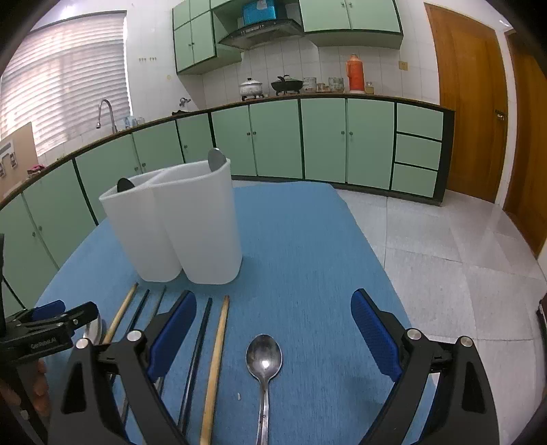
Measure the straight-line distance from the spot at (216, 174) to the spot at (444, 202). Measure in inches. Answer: Close to 76.8 inches.
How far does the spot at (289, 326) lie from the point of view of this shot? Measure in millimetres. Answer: Estimated at 175 millimetres.
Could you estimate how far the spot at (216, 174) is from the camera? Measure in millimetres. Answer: 166 millimetres or so.
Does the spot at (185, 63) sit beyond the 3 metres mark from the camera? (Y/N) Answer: N
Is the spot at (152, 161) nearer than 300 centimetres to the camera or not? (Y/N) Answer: Y
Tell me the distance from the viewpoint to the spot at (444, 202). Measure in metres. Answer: It's 1.356 metres away.
